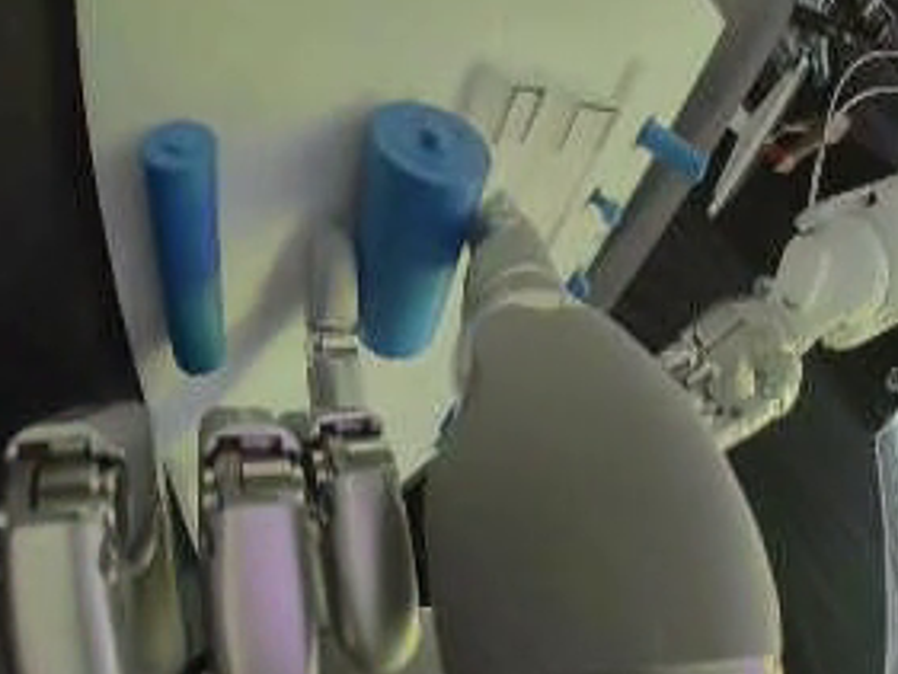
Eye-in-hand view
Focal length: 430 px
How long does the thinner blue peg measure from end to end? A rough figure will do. 5 cm
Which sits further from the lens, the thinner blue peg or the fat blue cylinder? the fat blue cylinder
